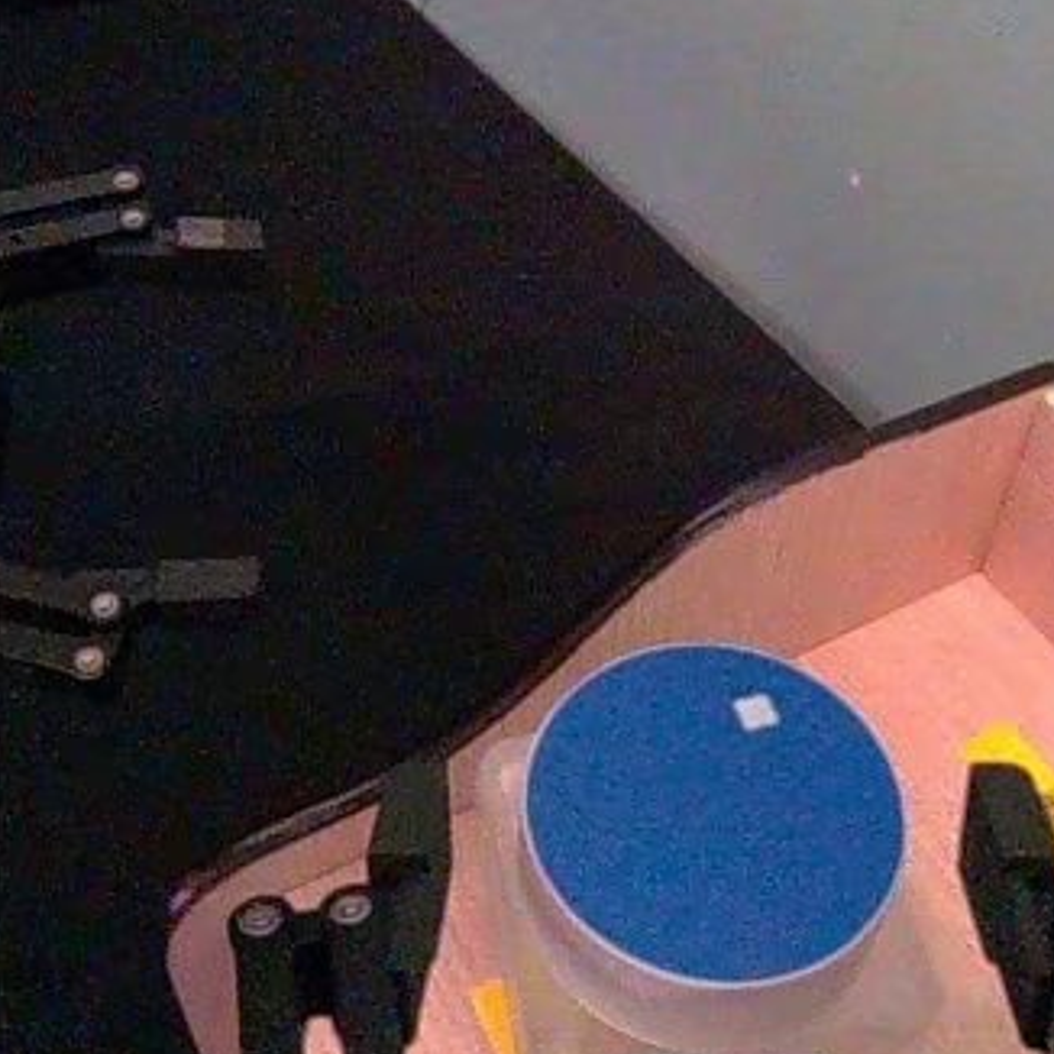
**More than 100 mm wide: is that true of the round blue lid at pixel (709, 816)? Return a boolean.**
False

**Range to the round blue lid at pixel (709, 816) in millimetres?**
155 mm

